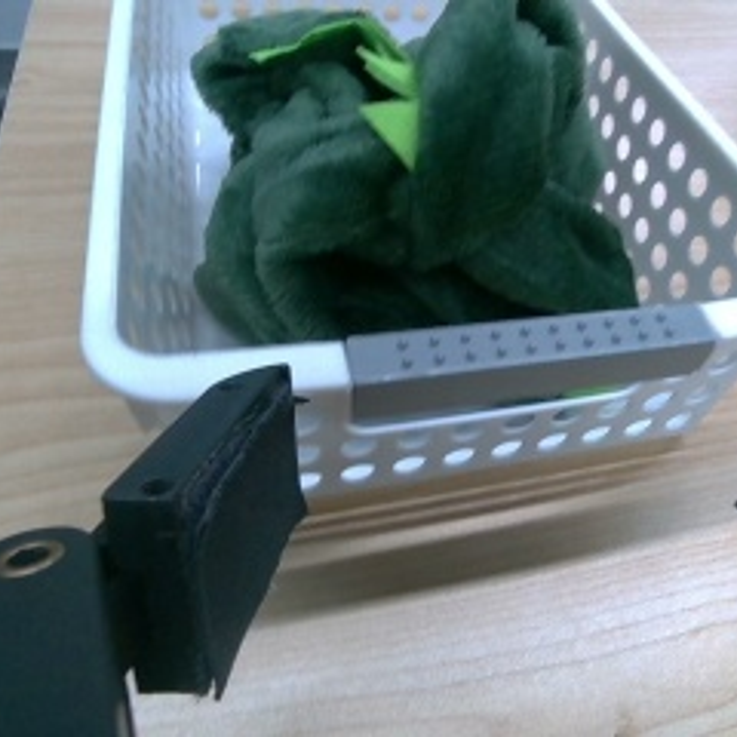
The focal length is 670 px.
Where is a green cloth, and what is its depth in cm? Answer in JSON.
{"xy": [366, 241], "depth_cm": 15.6}
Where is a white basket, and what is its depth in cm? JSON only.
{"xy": [446, 400], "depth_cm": 13.5}
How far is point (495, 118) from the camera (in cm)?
14.7
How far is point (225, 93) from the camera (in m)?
0.21
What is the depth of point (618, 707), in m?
0.17
